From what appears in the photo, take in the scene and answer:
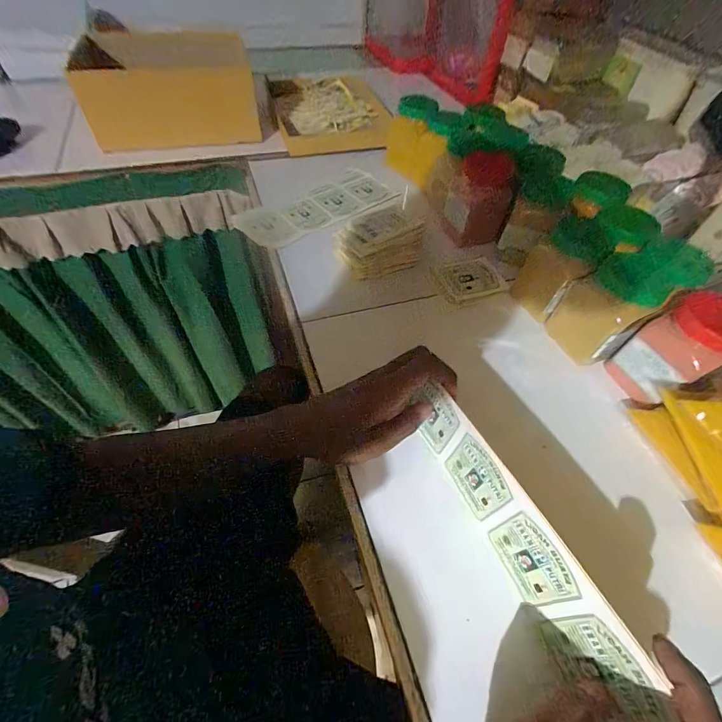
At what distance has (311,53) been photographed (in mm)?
1061

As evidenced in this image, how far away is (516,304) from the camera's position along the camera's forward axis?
17.70 inches

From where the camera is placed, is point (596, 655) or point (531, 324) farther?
point (531, 324)

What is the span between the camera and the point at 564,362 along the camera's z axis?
0.41 m

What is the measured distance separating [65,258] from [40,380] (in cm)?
35.3

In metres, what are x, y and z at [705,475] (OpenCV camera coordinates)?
(0.283, 0.094, 0.294)

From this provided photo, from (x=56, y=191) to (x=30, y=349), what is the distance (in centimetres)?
38.6

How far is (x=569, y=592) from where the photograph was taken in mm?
222

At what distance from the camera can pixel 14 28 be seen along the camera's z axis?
2.287 feet

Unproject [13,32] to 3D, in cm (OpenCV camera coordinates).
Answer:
(-68.3, -64.5, 70.2)

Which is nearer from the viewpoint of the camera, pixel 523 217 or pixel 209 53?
pixel 523 217

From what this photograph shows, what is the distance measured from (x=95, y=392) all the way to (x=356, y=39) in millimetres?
1179

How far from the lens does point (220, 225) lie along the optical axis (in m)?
0.70

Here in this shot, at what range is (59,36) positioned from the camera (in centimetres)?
67.3

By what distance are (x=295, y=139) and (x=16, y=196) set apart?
0.46 meters

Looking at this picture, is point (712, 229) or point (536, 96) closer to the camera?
point (712, 229)

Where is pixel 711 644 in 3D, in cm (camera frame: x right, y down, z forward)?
(25.6, 20.7, 26.1)

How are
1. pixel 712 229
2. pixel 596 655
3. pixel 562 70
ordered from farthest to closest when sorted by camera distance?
pixel 562 70, pixel 712 229, pixel 596 655

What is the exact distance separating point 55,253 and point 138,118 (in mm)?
375

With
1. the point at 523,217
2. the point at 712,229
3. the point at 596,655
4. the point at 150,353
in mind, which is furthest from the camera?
the point at 150,353

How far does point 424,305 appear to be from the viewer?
17.84 inches

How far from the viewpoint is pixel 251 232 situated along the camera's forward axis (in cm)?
50.6

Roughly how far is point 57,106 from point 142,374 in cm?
63.3
